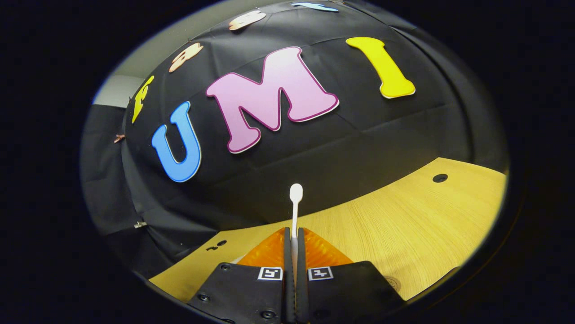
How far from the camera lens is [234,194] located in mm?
475

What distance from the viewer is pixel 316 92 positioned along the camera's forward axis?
0.351m

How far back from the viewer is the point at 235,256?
33.9 cm

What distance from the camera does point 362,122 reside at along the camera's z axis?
0.363m

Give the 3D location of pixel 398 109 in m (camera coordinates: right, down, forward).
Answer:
(0.354, -0.207, 0.329)

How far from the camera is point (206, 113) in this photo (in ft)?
1.298

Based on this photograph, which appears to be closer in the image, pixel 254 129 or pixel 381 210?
pixel 381 210

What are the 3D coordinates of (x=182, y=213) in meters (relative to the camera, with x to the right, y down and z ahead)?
(-0.523, 0.264, 0.536)

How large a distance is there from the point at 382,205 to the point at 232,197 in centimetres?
48.3

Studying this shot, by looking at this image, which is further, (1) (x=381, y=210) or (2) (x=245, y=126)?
(2) (x=245, y=126)

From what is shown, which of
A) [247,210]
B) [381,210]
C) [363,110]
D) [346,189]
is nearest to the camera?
[381,210]

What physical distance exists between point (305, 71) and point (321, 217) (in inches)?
19.72

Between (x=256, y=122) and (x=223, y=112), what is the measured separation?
0.120 metres

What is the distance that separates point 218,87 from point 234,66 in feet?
0.314

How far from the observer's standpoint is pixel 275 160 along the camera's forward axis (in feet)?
1.390

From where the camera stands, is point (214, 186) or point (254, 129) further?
point (214, 186)

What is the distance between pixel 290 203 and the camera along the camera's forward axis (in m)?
0.464

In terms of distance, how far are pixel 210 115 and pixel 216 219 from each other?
47.7cm

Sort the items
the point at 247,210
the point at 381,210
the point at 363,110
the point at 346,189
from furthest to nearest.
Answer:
the point at 247,210, the point at 346,189, the point at 363,110, the point at 381,210

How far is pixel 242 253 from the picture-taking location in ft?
1.153

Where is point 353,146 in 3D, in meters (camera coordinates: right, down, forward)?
(0.189, -0.065, 0.387)

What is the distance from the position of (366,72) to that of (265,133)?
391 millimetres

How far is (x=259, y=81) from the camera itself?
13.91 inches
